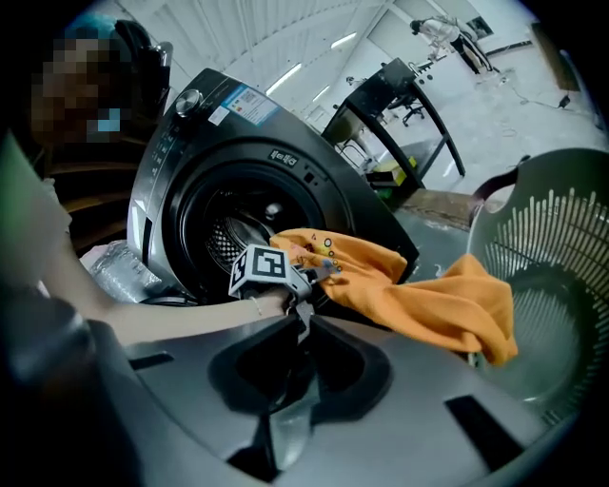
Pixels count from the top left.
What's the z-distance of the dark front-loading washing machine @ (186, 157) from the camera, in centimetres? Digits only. 22.1
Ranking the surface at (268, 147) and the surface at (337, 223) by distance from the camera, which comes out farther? surface at (337, 223)
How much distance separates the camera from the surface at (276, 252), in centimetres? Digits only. 23.3
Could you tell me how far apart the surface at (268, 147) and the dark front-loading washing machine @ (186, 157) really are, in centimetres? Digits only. 18.2
